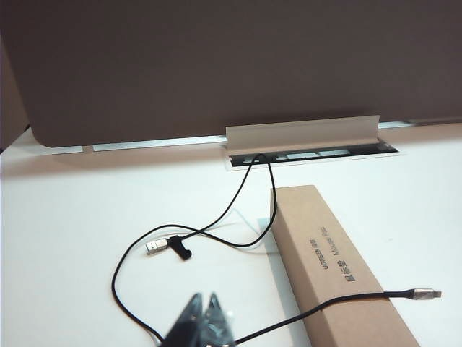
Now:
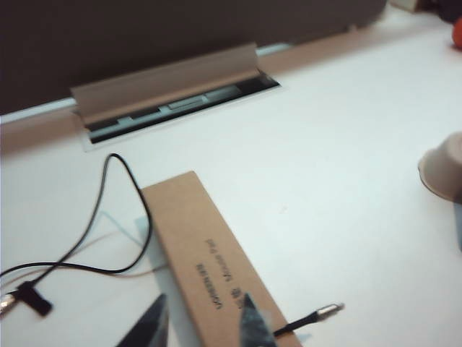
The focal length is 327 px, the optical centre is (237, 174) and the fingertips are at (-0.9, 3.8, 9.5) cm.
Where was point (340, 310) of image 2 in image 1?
[436, 296]
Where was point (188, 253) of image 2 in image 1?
[304, 231]
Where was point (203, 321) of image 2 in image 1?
[312, 273]
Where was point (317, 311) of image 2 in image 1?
[414, 290]
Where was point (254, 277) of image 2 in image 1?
[358, 257]
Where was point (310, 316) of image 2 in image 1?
[406, 292]
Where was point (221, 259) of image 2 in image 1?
[331, 241]
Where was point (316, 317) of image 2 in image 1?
[412, 293]
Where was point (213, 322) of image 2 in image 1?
[320, 275]
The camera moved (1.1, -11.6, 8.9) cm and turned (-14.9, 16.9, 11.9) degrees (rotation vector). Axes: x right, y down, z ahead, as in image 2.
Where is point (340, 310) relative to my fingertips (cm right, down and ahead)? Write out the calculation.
Same point in image 1: (436, 296)
Lens distortion: small
Corrected for the turn = (436, 296) rotated by (14.9, -16.9, -11.9) degrees = (325, 170)
Shift in y = 170 - 310 = -140 px
Pixels from centre = 170 - 174 = -4 px
Depth = (focal length · move down - pixels from centre · move ahead) / shift = (327 · (-11.6) - (-4) · 8.9) / (-140) = (-3793.2 - (-35.6)) / (-140) = -3757.6 / (-140) = 26.8 cm
Right of the camera = (x - centre x) · depth / focal length = (340 - 237) · 26.8 / 327 = 8.4 cm
Down from the camera = (y - centre y) · depth / focal length = (310 - 174) · 26.8 / 327 = 11.1 cm
Offset = (right, down, depth) - fingertips = (8.4, 11.1, 26.8) - (-0.9, 3.8, 9.5) = (9.3, 7.3, 17.3) cm
Would closing now pinch that exact spot? no
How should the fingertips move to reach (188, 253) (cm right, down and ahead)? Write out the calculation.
Same point in image 1: (304, 231)
Lens distortion: small
Corrected for the turn = (304, 231) rotated by (14.9, -16.9, -11.9) degrees = (208, 140)
Shift in y = 140 - 253 = -113 px
Pixels from centre = 140 - 174 = -34 px
Depth = (focal length · move down - pixels from centre · move ahead) / shift = (327 · (-11.6) - (-34) · 8.9) / (-113) = (-3793.2 - (-302.6)) / (-113) = -3490.6 / (-113) = 30.9 cm
Right of the camera = (x - centre x) · depth / focal length = (188 - 237) · 30.9 / 327 = -4.6 cm
Down from the camera = (y - centre y) · depth / focal length = (253 - 174) · 30.9 / 327 = 7.5 cm
Offset = (right, down, depth) - fingertips = (-4.6, 7.5, 30.9) - (-0.9, 3.8, 9.5) = (-3.7, 3.7, 21.4) cm
Would closing now pinch that exact spot? no
